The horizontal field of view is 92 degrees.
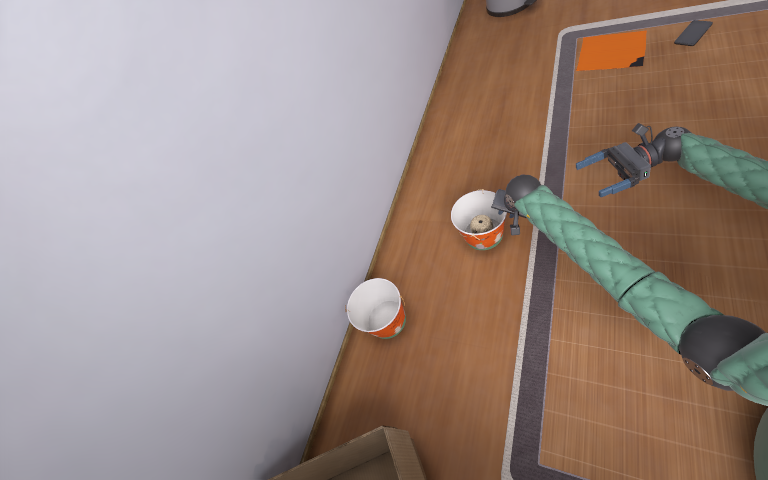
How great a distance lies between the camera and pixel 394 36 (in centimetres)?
143.6

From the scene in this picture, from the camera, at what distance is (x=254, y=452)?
915 mm

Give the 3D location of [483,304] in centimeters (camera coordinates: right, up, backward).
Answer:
(31.6, -20.5, -117.2)

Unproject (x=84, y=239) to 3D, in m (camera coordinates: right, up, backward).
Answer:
(-0.454, 0.001, -0.560)

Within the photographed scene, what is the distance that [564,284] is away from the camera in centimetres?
111.5

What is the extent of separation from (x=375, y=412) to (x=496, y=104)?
1359 millimetres

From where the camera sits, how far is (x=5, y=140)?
47.4cm

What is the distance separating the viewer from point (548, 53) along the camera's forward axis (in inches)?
67.74

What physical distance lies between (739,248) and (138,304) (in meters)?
1.445

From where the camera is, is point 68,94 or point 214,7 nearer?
point 68,94

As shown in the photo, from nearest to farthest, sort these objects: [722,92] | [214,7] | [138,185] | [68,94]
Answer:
[68,94] → [138,185] → [214,7] → [722,92]

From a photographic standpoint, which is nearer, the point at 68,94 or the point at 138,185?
the point at 68,94

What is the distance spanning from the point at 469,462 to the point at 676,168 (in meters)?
1.111

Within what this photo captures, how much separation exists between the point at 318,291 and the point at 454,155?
0.853m

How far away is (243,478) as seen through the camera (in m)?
0.888

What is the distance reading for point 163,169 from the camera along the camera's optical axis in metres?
0.661

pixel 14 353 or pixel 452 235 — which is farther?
pixel 452 235

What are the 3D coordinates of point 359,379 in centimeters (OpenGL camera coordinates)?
(-7.8, -44.6, -117.8)

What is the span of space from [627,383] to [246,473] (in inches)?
38.16

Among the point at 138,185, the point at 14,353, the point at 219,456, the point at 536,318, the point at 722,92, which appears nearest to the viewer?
the point at 14,353

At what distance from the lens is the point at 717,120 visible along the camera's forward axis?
1236 millimetres

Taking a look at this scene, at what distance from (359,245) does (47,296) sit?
878 millimetres

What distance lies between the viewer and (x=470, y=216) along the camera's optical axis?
1.329 meters
